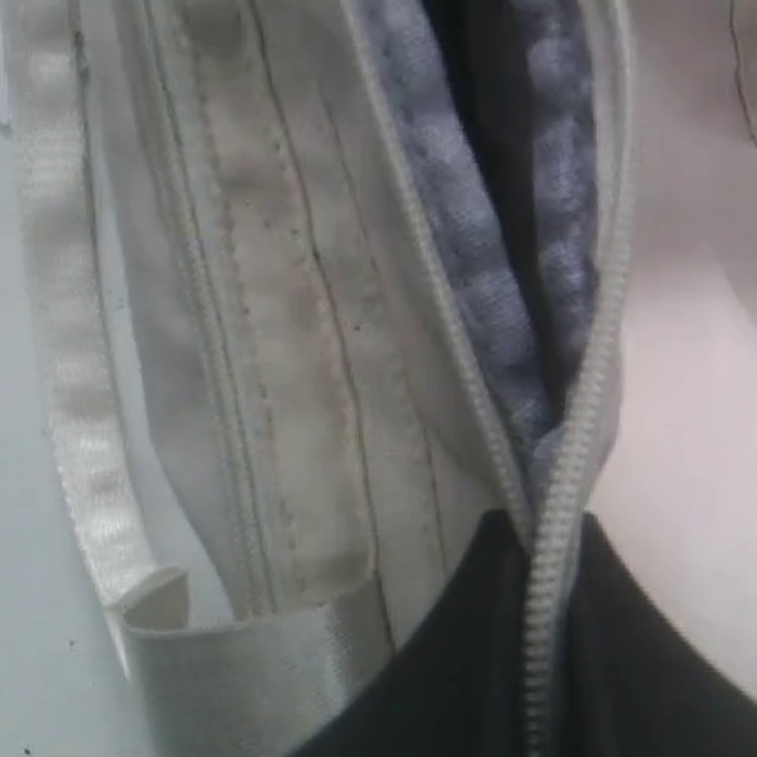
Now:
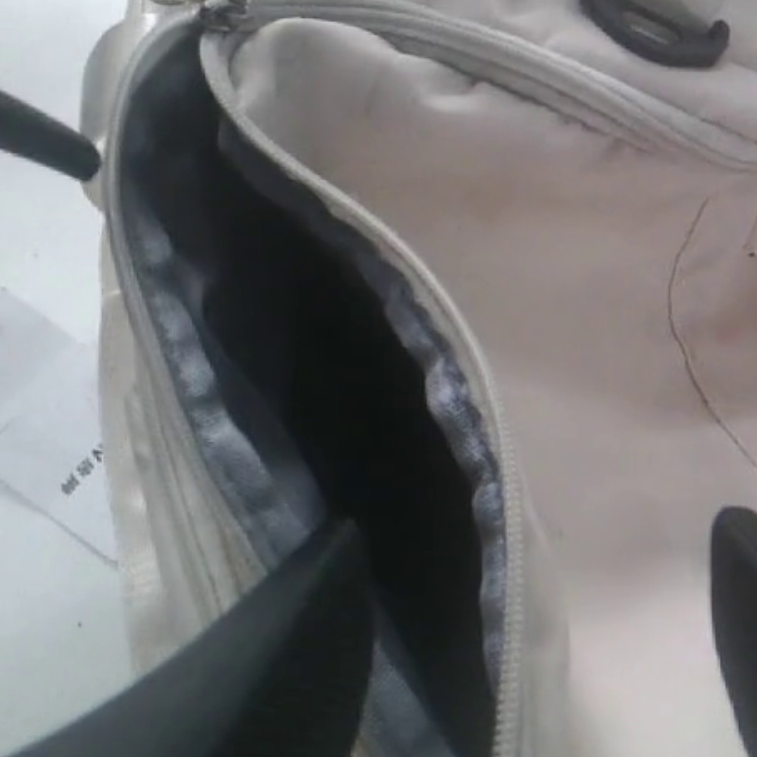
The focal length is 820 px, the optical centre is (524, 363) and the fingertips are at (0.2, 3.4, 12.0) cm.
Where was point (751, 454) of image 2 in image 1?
out of view
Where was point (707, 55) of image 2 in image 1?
out of view
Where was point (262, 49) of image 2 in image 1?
out of view
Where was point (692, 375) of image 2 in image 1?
[740, 85]
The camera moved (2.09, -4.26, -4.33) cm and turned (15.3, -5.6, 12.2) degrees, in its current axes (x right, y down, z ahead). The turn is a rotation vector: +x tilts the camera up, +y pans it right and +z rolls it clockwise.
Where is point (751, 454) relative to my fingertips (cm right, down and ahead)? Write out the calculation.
In image 1: out of view, so can't triangulate
Depth by eye: about 34.1 cm
Right of the camera = (x - centre x) * depth / focal length = (751 - 524) * 34.1 / 820 = 9.4 cm
Down from the camera = (y - centre y) * depth / focal length = (454 - 363) * 34.1 / 820 = 3.8 cm
Offset = (right, down, depth) - fingertips = (9.4, 3.8, 34.1) - (0.2, 3.4, 12.0) = (9.2, 0.4, 22.1) cm
Between the fingers? no
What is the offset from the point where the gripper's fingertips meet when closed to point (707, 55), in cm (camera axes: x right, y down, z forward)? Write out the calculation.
In image 1: out of view, so can't triangulate
Depth by eye: about 25.8 cm
Right of the camera = (x - centre x) * depth / focal length = (707 - 524) * 25.8 / 820 = 5.8 cm
Down from the camera = (y - centre y) * depth / focal length = (55 - 363) * 25.8 / 820 = -9.7 cm
Offset = (right, down, depth) - fingertips = (5.8, -9.7, 25.8) - (0.2, 3.4, 12.0) = (5.6, -13.1, 13.8) cm
Between the fingers? no
